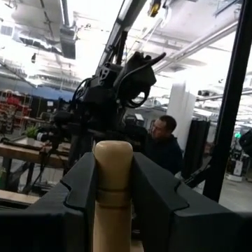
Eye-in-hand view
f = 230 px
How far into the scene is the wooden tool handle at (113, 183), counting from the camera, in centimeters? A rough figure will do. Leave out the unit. 10
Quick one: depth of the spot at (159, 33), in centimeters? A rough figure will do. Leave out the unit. 401
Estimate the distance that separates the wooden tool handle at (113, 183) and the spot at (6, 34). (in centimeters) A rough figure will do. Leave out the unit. 565
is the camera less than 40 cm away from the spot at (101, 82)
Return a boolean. false
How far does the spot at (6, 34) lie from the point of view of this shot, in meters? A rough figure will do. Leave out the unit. 4.66
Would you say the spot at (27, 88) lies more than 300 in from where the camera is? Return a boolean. false
